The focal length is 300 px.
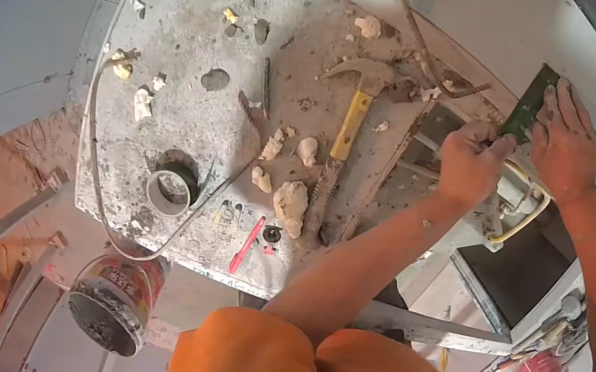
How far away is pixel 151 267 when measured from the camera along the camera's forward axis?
0.90m

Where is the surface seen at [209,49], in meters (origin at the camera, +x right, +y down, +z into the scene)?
(-0.143, -0.206, 0.401)

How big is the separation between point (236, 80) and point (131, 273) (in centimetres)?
73.2

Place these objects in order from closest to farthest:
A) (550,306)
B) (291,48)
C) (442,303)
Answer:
(291,48), (550,306), (442,303)

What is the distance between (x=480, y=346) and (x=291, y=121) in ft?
2.68

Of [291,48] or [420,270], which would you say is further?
[420,270]

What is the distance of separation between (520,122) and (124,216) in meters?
0.69

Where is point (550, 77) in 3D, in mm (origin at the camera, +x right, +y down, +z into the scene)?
(323, -161, 267)

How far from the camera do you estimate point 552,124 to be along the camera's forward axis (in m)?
0.26

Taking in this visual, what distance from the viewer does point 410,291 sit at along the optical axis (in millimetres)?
1410

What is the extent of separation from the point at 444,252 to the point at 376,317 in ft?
2.94

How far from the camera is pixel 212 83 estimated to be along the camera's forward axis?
16.27 inches

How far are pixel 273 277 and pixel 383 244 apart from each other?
31.3 centimetres

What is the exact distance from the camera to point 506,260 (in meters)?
1.39

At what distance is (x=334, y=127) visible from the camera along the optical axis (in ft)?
1.46

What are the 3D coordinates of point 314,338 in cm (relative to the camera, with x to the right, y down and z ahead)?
(1.3, 17.9, 31.7)

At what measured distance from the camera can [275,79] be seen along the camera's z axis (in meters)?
0.42

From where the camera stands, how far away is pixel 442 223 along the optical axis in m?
0.32

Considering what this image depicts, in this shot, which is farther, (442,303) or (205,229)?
(442,303)

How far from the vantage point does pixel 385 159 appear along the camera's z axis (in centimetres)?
45.9

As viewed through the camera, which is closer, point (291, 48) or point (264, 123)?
point (291, 48)

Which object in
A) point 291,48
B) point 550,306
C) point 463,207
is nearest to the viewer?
point 463,207

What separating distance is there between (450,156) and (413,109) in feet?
0.40
